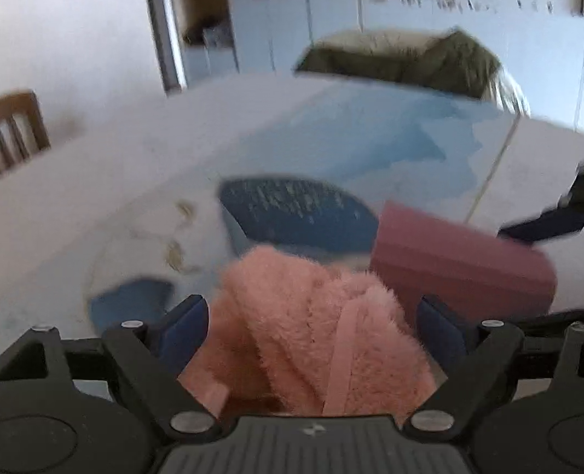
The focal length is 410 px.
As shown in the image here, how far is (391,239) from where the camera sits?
0.21 meters

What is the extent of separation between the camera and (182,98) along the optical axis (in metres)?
0.66

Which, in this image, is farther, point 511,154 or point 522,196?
point 511,154

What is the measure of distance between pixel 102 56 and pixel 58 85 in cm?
17.5

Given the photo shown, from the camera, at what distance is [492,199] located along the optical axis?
339 mm

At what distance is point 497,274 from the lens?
7.61 inches

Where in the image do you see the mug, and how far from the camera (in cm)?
(460,266), 19.8 cm

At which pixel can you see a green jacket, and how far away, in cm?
[405,58], 72.9 cm

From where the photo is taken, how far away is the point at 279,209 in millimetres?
363

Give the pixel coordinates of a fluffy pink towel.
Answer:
(317, 326)

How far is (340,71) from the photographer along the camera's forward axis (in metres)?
0.81

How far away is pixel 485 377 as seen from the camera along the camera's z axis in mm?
70

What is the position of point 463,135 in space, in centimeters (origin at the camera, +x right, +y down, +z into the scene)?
(20.1, -11.8, 44.4)

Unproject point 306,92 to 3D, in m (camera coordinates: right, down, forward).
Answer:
(0.022, -0.225, 0.617)

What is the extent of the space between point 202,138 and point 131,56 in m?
0.95

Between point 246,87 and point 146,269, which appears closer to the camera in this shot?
point 146,269

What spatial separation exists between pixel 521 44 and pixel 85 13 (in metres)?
1.77

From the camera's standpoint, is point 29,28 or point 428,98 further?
point 29,28

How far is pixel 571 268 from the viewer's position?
259 millimetres

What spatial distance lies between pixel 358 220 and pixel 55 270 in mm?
270
